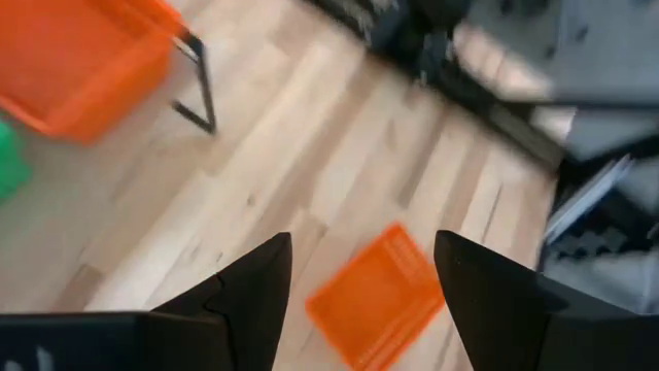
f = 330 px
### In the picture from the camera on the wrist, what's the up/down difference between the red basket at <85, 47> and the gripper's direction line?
Up 7.1 cm

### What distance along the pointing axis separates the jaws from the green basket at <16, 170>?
24.2 cm

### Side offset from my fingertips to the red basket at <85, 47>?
Left 20.5 cm

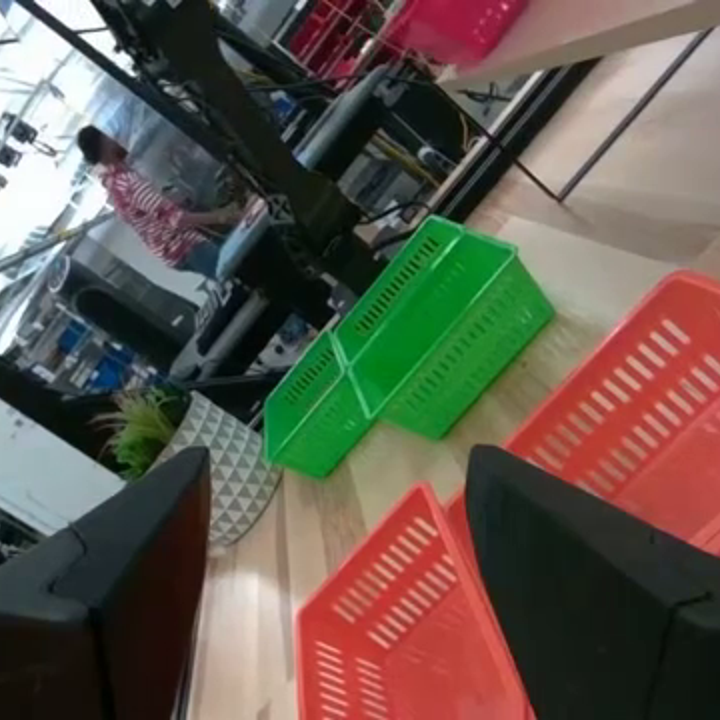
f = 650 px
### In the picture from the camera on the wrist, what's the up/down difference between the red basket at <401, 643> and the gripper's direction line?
Down 22.9 cm

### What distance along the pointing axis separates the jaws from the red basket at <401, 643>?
20.2 cm

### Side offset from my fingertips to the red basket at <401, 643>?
Right 5.8 cm

